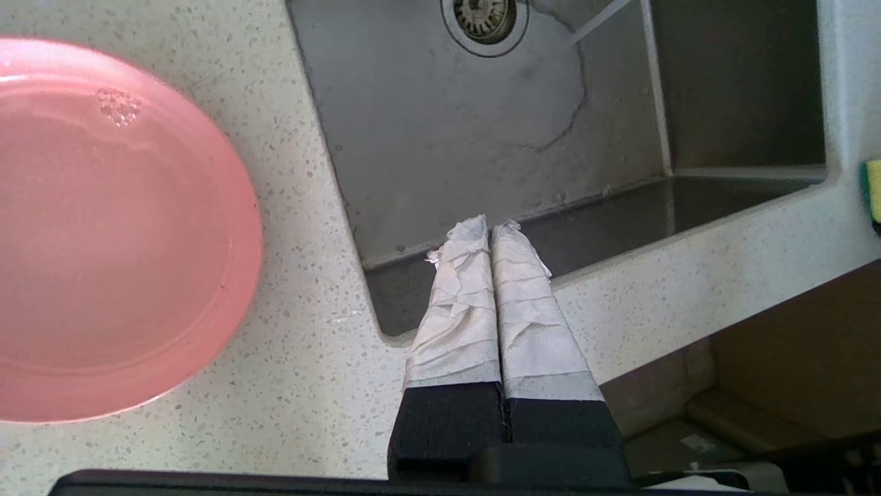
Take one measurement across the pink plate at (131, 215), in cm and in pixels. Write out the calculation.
Actual size ≈ 18.4 cm
Opposite edges: (131, 65), (131, 408)
Size in pixels = 408 - 65 = 343 px
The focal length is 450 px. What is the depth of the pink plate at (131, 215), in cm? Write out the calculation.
Distance = focal length * actual size / size in pixels = 450 * 18.4 / 343 = 24.1 cm
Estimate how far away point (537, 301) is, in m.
0.091
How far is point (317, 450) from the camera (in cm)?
31.5
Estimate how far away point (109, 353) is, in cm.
25.6
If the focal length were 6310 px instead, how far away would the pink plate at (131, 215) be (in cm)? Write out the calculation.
Distance = focal length * actual size / size in pixels = 6310 * 18.4 / 343 = 338.5 cm
